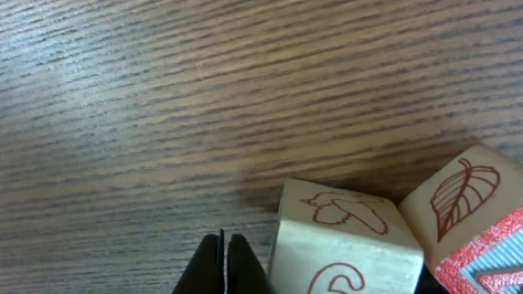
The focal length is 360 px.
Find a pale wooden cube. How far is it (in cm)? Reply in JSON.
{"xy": [347, 251], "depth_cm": 7.5}
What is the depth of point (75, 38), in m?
0.112
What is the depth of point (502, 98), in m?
0.091
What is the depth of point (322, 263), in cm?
7.7
